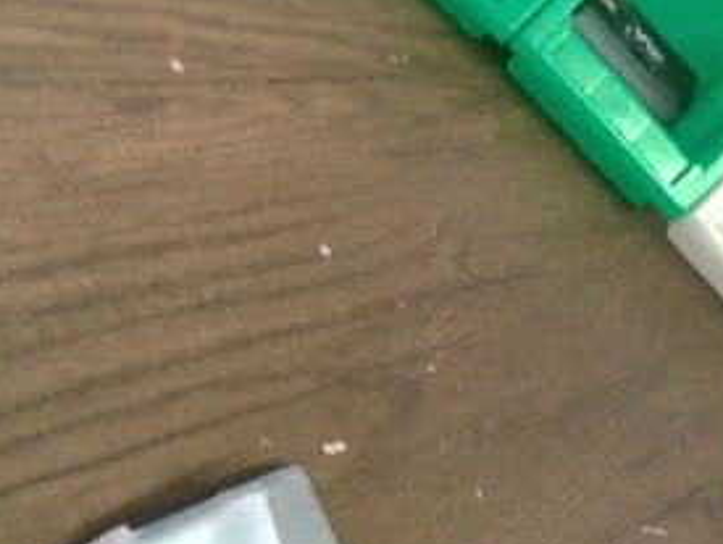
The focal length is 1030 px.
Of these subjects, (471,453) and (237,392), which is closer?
(237,392)

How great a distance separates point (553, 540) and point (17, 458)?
194 mm

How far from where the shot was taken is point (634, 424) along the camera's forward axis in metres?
0.440

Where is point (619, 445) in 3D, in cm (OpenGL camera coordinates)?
(10.9, -7.3, -42.4)

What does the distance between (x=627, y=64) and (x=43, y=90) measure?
356 millimetres

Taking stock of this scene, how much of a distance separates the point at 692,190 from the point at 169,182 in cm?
26.3

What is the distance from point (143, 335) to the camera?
1.038 ft

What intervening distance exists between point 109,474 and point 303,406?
73mm

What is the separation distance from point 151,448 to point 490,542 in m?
0.127

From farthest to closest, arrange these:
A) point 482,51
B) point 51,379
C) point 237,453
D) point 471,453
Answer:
1. point 482,51
2. point 471,453
3. point 237,453
4. point 51,379

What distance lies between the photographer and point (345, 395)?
0.351 m

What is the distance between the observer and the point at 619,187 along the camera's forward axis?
527 mm

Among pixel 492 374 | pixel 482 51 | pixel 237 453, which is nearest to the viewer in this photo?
pixel 237 453

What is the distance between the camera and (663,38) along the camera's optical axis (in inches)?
24.36

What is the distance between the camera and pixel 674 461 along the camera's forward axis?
44.2 cm

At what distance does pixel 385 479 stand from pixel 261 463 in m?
0.047

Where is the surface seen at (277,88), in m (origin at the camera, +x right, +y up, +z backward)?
(-0.032, 0.072, -0.410)

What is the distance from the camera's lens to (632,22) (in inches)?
23.80

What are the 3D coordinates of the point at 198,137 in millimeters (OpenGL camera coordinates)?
(-57, 47, -372)

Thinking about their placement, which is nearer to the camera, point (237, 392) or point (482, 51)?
point (237, 392)

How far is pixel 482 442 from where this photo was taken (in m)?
0.378

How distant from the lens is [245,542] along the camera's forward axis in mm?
273

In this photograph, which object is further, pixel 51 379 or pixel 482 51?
pixel 482 51
